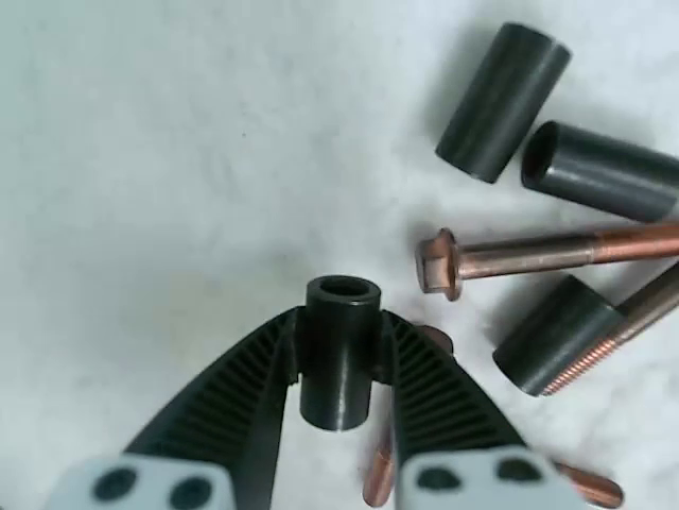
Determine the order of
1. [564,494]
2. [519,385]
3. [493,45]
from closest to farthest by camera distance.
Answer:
[564,494] → [493,45] → [519,385]

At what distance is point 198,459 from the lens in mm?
82

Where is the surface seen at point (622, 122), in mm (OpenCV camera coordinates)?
(73, -35, 128)

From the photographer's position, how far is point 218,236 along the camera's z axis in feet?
0.477

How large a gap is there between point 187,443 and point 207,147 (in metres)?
0.082

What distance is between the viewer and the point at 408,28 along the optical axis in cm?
12.2

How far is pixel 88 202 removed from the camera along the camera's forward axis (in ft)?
0.468

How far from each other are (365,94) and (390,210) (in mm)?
33

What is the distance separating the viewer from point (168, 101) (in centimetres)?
13.1

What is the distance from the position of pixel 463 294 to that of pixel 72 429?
146 millimetres

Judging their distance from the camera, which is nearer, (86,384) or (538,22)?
(538,22)

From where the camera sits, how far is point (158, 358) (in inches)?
6.36

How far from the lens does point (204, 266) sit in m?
0.149

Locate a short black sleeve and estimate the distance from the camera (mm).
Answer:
(340, 360), 120 mm

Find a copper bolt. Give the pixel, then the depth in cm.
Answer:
(530, 255), 13.2 cm

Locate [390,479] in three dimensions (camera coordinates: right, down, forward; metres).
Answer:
(0.015, 0.078, 0.167)

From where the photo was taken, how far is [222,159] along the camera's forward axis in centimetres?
13.7

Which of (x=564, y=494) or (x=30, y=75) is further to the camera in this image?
(x=30, y=75)
